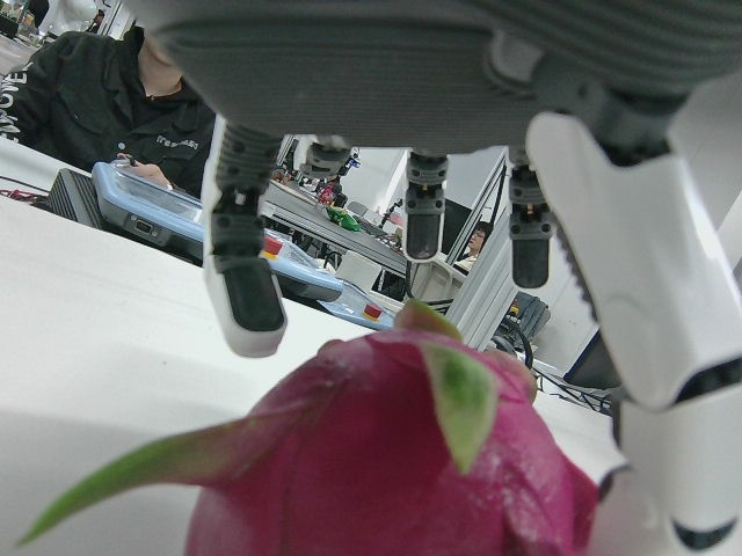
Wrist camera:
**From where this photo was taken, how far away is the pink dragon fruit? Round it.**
11 cm.

